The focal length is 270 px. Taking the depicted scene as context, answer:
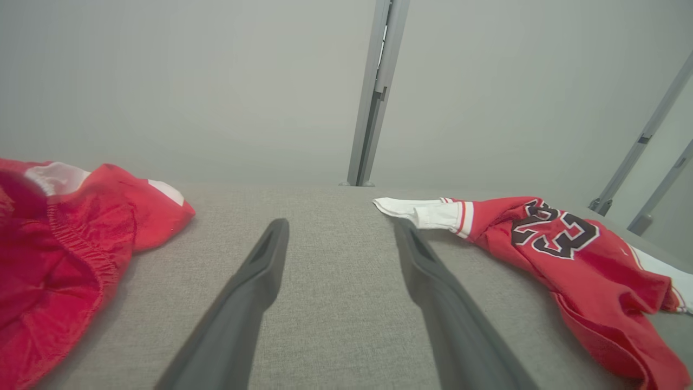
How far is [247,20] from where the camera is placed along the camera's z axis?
1.676 ft

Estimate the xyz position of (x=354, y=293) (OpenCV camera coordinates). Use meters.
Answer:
(0.008, 0.094, 0.238)

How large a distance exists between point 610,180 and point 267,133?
122.9 centimetres

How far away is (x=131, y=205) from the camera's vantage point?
0.25 meters

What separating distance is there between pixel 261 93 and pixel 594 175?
3.770 ft

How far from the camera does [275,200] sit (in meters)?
0.37

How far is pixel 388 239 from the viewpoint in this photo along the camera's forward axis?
12.41 inches

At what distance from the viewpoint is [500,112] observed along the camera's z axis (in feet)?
2.45

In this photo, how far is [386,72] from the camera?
633mm

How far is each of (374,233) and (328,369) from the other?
162mm

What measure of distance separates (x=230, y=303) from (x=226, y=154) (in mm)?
618

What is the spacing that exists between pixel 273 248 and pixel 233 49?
569 mm

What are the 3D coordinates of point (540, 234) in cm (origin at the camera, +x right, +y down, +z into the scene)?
(21.7, 5.2, 29.3)

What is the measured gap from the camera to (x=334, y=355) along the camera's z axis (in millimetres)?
190

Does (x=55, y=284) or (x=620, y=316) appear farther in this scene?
(x=620, y=316)

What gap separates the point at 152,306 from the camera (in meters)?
0.20

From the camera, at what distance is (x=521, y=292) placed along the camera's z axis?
0.877 ft

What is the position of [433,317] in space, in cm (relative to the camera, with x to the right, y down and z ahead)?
(2.4, 3.6, 7.4)

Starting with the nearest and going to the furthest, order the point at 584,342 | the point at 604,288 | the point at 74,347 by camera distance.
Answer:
the point at 74,347 → the point at 584,342 → the point at 604,288

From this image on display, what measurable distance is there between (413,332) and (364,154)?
54.9cm

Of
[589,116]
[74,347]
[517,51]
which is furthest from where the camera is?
[589,116]

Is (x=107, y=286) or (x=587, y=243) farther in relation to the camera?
(x=587, y=243)

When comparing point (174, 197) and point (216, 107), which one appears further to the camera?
point (216, 107)
